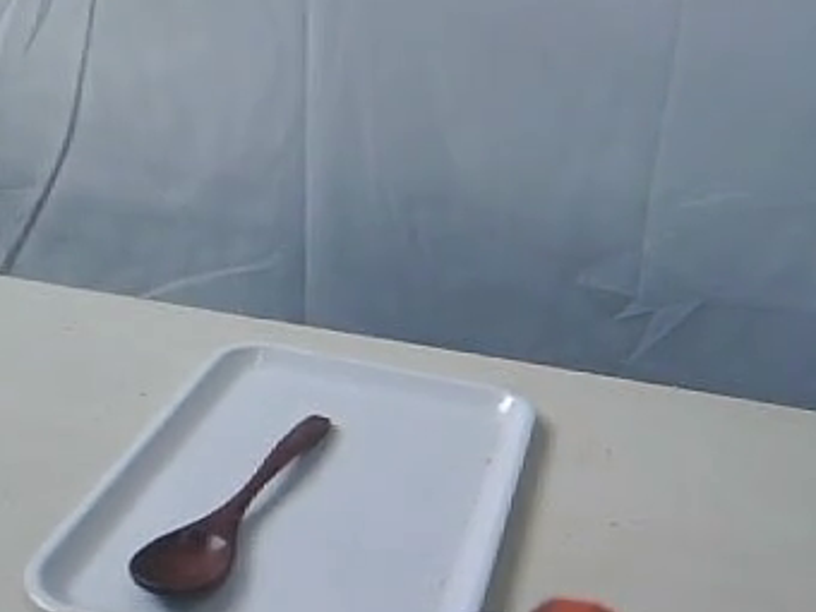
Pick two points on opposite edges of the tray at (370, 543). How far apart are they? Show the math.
Actual span ~ 19.3 cm
Edge pixels: (111, 473), (497, 548)
Apparent span = sqrt((497 - 111)**2 + (548 - 473)**2) = 393 px
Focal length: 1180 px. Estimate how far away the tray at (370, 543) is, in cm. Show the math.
Distance = focal length * actual span / apparent span = 1180 * 19.3 / 393 = 57.9 cm
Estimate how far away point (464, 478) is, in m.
0.629
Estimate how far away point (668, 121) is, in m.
0.787
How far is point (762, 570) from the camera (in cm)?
59.3
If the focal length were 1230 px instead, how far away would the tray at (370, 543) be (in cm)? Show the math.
Distance = focal length * actual span / apparent span = 1230 * 19.3 / 393 = 60.4 cm
